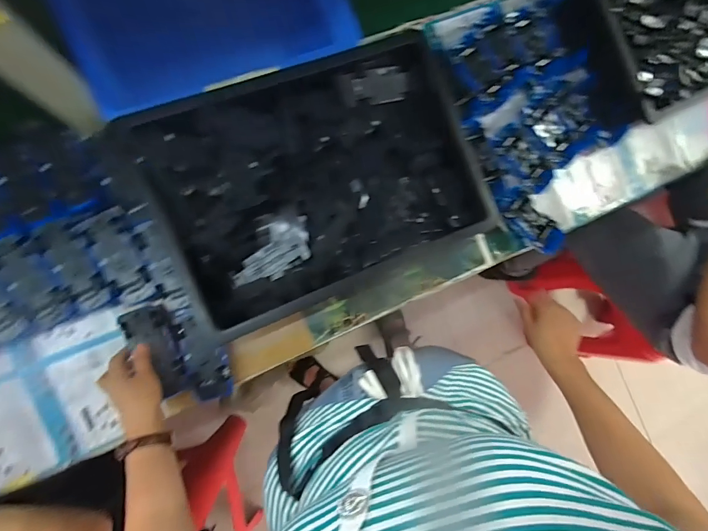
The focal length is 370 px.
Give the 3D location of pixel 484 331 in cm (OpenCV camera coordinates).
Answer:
(48.9, 24.7, 133.4)

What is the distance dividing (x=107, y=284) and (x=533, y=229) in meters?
0.667

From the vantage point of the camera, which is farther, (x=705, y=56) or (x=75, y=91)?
(x=705, y=56)

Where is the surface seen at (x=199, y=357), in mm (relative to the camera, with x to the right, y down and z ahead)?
(-219, 135, 545)

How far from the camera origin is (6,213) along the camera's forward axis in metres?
0.548

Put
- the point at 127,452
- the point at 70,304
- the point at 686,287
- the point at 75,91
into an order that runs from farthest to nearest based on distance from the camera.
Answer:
the point at 686,287 → the point at 70,304 → the point at 75,91 → the point at 127,452

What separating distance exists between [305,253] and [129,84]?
14.99 inches

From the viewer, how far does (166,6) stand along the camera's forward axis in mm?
673

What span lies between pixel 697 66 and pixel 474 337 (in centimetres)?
95.7

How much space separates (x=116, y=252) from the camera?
54.7 cm

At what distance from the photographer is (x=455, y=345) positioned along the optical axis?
4.324 ft

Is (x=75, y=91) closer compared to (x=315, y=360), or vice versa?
(x=75, y=91)

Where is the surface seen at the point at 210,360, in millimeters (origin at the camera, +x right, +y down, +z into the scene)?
(-205, 139, 545)

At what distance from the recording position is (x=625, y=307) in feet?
2.760

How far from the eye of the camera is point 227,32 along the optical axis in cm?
74.5

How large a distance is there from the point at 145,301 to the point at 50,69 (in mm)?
291

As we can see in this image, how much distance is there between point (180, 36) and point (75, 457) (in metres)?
0.690

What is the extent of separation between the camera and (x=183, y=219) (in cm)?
51.0

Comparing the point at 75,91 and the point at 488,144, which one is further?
the point at 488,144

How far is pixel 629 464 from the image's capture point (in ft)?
1.268

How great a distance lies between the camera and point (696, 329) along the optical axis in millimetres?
674

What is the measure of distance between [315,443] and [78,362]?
0.391m

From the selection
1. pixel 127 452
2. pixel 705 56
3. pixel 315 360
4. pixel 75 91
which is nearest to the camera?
pixel 127 452
